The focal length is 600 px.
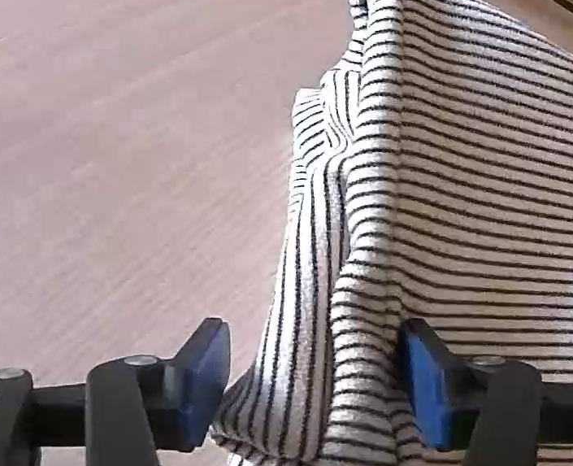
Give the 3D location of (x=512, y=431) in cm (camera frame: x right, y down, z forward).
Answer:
(2.9, 2.6, 7.4)

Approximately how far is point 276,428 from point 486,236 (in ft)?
0.240

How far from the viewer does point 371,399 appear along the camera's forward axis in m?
0.122

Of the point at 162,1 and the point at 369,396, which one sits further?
the point at 162,1

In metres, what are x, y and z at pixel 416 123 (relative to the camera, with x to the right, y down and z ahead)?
(0.033, -0.028, 0.151)

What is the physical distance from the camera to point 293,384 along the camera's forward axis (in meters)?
0.125

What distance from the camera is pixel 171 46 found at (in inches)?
10.75

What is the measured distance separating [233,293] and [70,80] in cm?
11.9

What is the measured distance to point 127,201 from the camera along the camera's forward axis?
22.2 centimetres

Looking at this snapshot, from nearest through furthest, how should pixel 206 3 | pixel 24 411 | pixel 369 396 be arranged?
pixel 24 411 < pixel 369 396 < pixel 206 3

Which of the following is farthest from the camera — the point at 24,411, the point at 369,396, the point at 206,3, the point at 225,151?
the point at 206,3

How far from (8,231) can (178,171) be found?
6.9cm

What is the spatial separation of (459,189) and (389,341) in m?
0.047

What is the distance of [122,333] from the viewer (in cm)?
19.3

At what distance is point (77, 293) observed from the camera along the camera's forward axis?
197 millimetres

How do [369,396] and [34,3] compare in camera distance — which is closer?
[369,396]

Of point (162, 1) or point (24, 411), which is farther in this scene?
point (162, 1)

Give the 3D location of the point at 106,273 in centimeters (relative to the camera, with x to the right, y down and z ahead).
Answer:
(-6.1, 1.4, 20.4)

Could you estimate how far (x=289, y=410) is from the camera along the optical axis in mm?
122

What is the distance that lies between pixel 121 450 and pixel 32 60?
224 mm

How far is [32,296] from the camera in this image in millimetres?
192

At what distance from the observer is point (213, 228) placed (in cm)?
22.4

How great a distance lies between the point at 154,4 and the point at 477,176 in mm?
200
